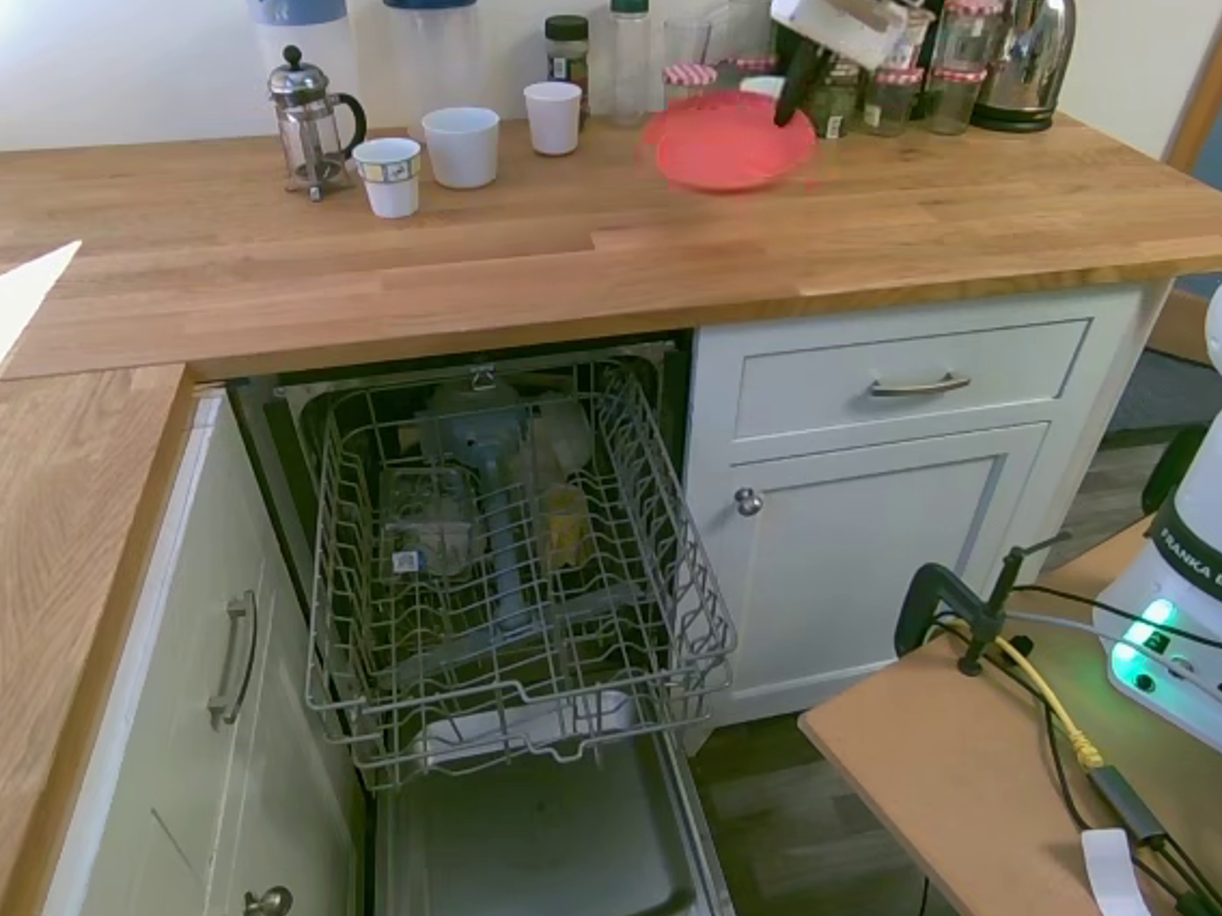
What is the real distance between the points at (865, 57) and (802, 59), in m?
0.086
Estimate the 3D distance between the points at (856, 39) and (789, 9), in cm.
12.5
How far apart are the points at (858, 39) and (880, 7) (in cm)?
3.8
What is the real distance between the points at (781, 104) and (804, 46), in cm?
6.8
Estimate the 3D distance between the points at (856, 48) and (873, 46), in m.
0.030
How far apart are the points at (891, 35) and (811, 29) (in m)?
0.141
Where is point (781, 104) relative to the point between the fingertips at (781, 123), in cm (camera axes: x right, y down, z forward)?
-0.3, -1.8, -1.4
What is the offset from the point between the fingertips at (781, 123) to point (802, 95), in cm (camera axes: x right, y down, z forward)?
1.9, -2.3, -2.8
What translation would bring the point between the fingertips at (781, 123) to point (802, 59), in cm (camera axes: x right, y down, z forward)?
1.4, -5.6, -5.0
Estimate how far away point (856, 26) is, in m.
0.933
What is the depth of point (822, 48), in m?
0.935
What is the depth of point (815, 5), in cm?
87.7
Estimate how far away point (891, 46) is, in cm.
98.4
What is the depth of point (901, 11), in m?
0.947
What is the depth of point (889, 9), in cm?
93.9
